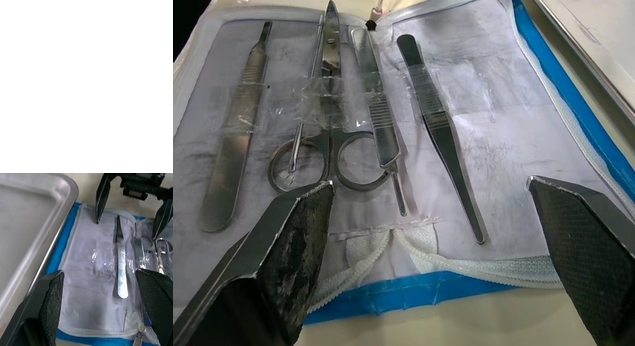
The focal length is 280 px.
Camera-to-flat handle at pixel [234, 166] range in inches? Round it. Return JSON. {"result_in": 4}
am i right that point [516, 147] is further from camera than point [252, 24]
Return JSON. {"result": false}
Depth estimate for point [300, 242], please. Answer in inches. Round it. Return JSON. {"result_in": 3}
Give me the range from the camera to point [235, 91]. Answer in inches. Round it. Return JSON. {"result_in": 5}
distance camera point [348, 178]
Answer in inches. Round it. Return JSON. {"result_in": 4}
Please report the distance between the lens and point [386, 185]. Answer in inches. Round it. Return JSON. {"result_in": 4}
